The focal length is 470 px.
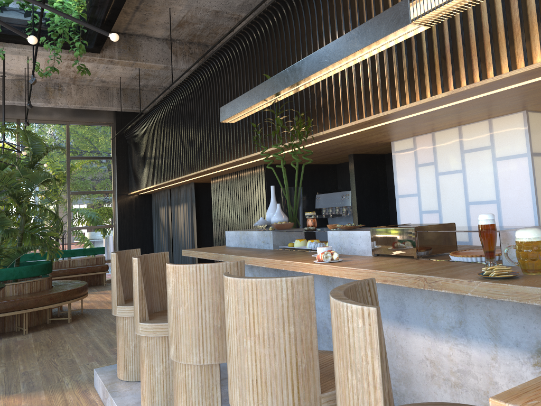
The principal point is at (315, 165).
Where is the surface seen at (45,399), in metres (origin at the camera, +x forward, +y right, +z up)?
(3.70, -2.13, -1.85)

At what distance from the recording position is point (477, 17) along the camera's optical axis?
290 centimetres

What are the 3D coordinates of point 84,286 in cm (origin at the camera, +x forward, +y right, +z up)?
(700, -344, -180)

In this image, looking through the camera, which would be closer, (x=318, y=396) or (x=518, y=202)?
(x=318, y=396)

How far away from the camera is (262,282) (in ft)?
5.39

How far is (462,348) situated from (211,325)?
1.22m

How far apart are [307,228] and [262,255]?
43 cm

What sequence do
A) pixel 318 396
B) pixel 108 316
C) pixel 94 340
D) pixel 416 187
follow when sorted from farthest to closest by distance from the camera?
pixel 108 316 → pixel 94 340 → pixel 416 187 → pixel 318 396

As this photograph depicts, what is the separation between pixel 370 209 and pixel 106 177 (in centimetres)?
778

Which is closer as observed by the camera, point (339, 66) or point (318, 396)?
point (318, 396)

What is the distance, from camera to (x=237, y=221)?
718 centimetres

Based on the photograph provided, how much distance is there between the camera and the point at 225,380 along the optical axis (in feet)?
11.3

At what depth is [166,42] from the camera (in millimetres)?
8052

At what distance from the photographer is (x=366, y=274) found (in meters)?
2.21

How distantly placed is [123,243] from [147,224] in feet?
2.25

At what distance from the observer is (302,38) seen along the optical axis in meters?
4.63

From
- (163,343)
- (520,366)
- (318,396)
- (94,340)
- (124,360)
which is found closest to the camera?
(318,396)

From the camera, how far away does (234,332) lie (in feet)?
5.62

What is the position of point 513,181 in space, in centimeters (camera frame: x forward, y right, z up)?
(382, 161, -13)

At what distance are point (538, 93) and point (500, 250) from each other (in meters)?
1.53

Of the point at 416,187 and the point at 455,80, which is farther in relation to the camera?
the point at 416,187

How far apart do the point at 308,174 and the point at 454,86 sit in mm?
3952

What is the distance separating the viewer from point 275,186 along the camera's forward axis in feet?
21.3
